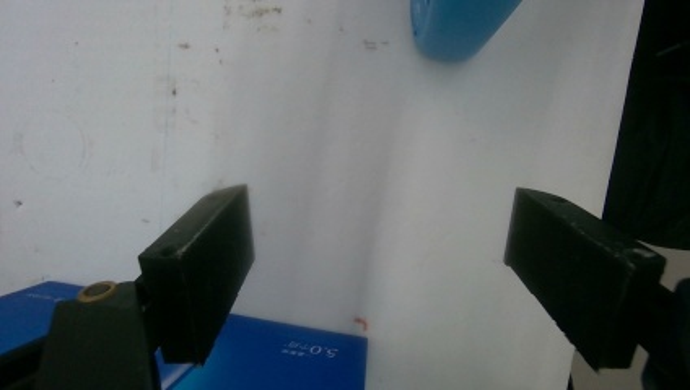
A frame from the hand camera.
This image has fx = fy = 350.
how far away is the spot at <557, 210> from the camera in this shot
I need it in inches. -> 3.3 in
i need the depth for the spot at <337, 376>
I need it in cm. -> 19.9 cm
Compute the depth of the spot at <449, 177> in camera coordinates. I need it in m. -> 0.231 m
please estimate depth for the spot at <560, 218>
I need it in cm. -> 8.1 cm
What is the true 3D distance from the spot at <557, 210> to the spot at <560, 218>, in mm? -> 3 mm
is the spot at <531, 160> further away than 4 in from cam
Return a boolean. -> True
